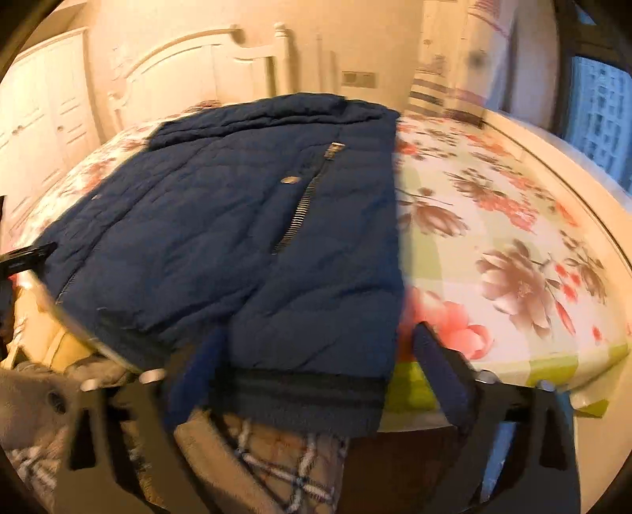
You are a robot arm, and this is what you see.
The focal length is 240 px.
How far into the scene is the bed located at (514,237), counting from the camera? 15.5 cm
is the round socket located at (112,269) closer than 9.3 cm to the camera Not in this picture
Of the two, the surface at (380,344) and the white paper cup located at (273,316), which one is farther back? No white paper cup in view
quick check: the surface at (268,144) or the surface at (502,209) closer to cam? The surface at (502,209)
